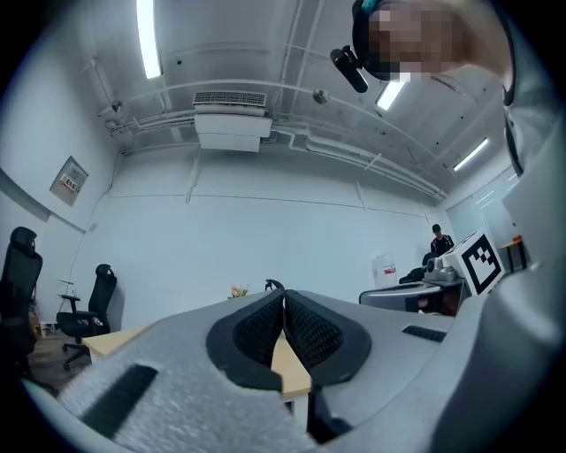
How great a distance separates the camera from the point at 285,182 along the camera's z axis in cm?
189.0

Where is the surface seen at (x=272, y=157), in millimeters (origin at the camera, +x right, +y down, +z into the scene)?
(-151, -1092, 2070)

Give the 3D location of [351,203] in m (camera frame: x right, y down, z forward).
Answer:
(1.107, -0.334, 1.973)

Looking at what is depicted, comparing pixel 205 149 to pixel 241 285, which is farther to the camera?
pixel 205 149

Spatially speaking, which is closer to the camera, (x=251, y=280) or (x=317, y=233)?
(x=251, y=280)

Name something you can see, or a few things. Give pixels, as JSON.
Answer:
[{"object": "table", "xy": [293, 366]}]

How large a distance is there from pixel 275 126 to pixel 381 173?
1983 mm

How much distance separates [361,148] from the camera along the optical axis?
1691mm

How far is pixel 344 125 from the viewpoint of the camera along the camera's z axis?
210.8 cm

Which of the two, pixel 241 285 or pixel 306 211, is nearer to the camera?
pixel 241 285

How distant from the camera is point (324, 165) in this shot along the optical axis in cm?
221.4

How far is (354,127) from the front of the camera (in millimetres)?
2142

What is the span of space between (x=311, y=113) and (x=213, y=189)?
2098mm

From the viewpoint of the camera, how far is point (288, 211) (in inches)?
66.82

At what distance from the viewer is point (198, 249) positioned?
51.41 inches

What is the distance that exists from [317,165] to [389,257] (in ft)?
5.987

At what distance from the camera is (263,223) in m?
1.572

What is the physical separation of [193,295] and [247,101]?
2.184 metres
